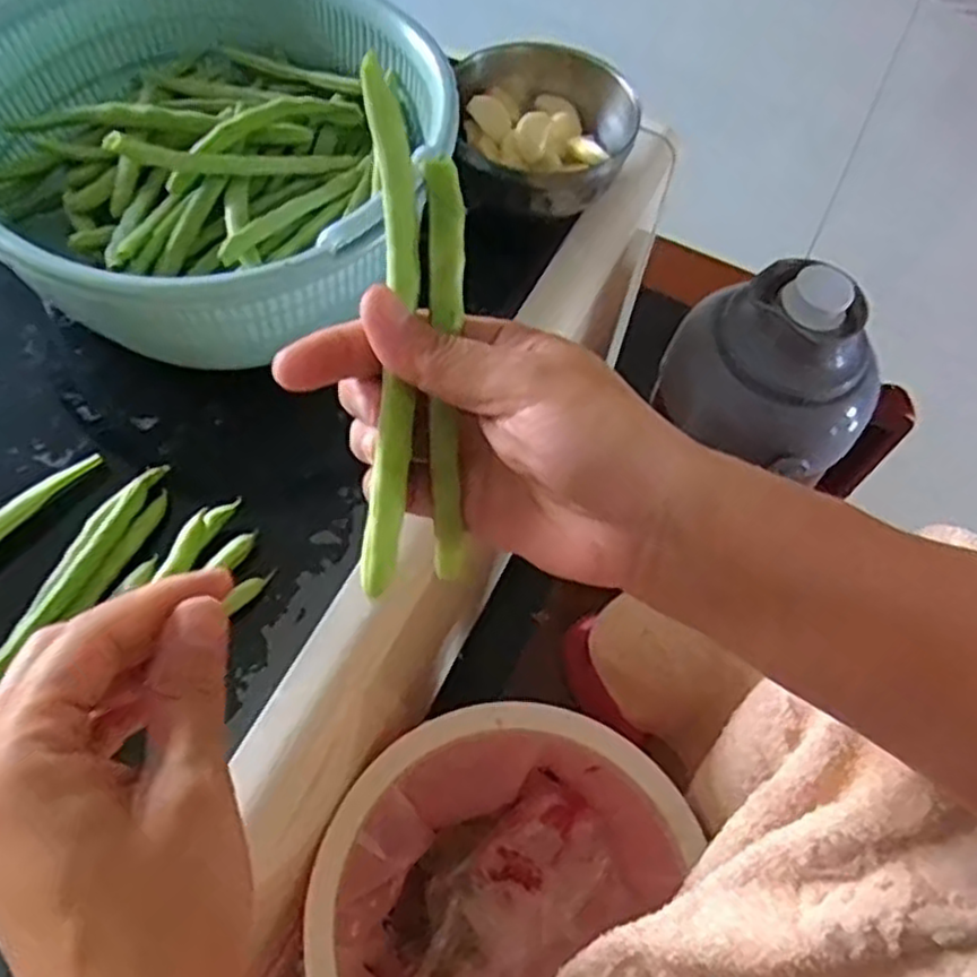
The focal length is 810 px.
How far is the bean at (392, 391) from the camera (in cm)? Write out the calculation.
Edge pixels: (382, 68), (379, 597)
Real size ≈ 17.0 cm
Apparent size = √((382 - 379)² + (597 - 68)²) = 529 px
Depth = focal length × real size / apparent size = 810 × 17.0 / 529 = 26.0 cm
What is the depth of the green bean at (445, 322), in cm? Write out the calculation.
Edge pixels: (443, 158), (451, 580)
Real size ≈ 14.3 cm
Apparent size = √((451 - 443)² + (580 - 158)²) = 422 px
Depth = focal length × real size / apparent size = 810 × 14.3 / 422 = 27.4 cm
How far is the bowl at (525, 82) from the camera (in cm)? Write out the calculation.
Edge pixels: (459, 132), (638, 131)
Real size ≈ 11.7 cm
Apparent size = √((638 - 459)² + (132 - 131)²) = 179 px
Depth = focal length × real size / apparent size = 810 × 11.7 / 179 = 52.9 cm
